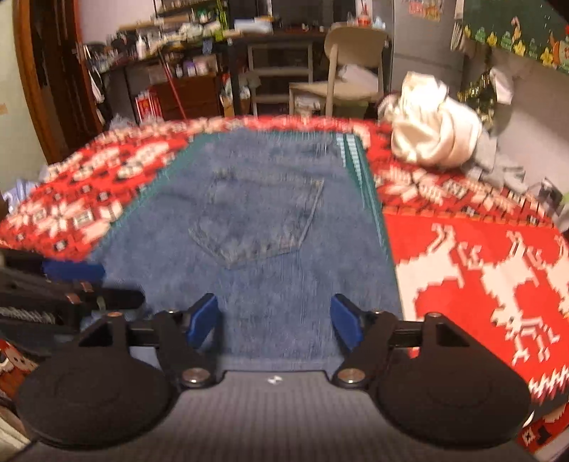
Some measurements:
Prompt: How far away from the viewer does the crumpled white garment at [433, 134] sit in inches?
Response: Around 11.8 inches

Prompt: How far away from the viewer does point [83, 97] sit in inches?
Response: Around 59.8 inches

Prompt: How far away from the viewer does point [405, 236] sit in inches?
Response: Around 9.2 inches

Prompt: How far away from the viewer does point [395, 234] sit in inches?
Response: Around 9.3 inches

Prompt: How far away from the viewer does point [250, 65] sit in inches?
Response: Around 63.7 inches

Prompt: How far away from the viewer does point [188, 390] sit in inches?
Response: Around 1.9 inches

